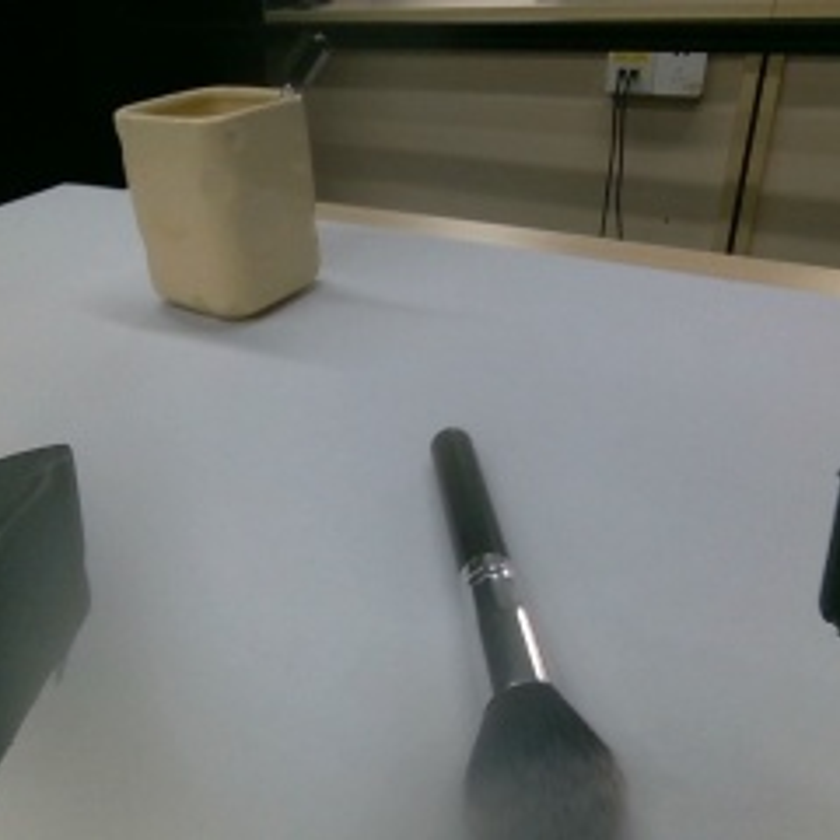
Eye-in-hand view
Query: How wide should I open the fingers to get around the cup located at x=218, y=159?
(1) 2.6 inches
(2) 3.8 inches
Result: 2
Query: Could you check which is nearer to the camera, the cup located at x=218, y=159 or the silver ferrule located at x=505, y=631?
(1) the silver ferrule
(2) the cup
Result: 1
